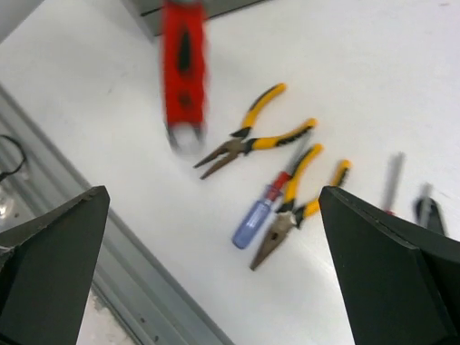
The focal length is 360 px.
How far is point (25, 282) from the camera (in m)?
0.09
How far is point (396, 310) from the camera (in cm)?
8.7
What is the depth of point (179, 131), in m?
0.29
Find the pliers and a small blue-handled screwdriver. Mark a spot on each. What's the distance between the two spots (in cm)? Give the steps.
Pliers: at (236, 145), depth ~ 45.1 cm
Small blue-handled screwdriver: at (256, 217), depth ~ 41.2 cm
Offset across the image ~ 8.5 cm
Depth offset = 45.1 - 41.2 = 3.9 cm
Distance = sqrt(offset across the image**2 + depth offset**2) = sqrt(8.5**2 + 3.9**2) = 9.4 cm
